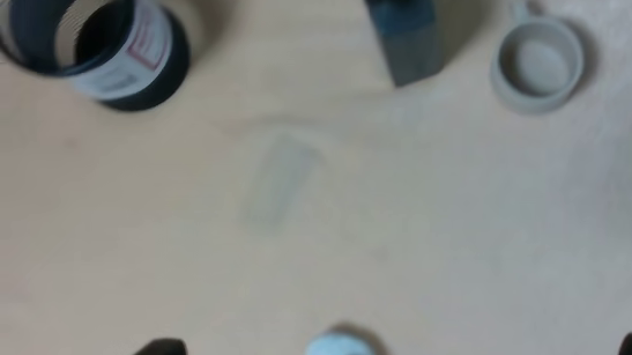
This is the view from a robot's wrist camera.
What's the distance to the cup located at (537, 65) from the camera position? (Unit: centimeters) 46.8 centimeters
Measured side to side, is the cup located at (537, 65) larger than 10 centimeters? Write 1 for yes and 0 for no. 0
